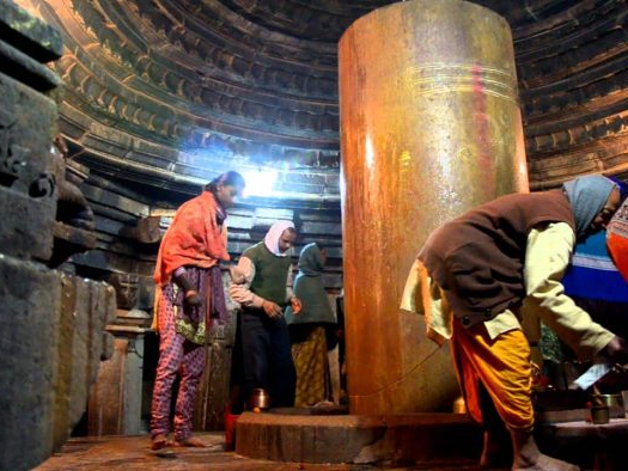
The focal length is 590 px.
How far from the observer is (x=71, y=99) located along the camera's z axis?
5746 millimetres

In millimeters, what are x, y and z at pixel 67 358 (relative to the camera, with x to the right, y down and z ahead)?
(-655, 327, 1622)

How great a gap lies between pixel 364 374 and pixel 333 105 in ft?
17.3

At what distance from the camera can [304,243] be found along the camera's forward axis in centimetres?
750

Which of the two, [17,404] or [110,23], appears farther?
[110,23]

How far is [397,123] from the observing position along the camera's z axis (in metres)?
3.64

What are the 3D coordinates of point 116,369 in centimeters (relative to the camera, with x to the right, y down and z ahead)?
(-192, 131, 590)

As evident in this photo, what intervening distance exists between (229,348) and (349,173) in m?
3.25

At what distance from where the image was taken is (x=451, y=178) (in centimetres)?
346

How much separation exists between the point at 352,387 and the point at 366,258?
0.78m

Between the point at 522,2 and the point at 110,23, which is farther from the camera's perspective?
the point at 522,2

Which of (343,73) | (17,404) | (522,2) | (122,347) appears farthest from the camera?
(522,2)

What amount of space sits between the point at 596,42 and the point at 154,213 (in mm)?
5685

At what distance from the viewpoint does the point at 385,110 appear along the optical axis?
12.2 ft

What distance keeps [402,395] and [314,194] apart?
446 cm

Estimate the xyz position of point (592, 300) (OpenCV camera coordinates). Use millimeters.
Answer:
(1180, 276, 2419)

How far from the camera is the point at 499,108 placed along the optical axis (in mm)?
3687

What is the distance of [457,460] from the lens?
2590 millimetres

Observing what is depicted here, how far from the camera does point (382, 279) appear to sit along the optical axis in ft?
11.3

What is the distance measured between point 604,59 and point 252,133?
440 centimetres

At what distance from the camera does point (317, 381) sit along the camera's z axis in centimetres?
596

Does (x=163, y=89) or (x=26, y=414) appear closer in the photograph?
(x=26, y=414)

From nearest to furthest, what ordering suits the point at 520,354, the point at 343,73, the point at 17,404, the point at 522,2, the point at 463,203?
the point at 17,404, the point at 520,354, the point at 463,203, the point at 343,73, the point at 522,2
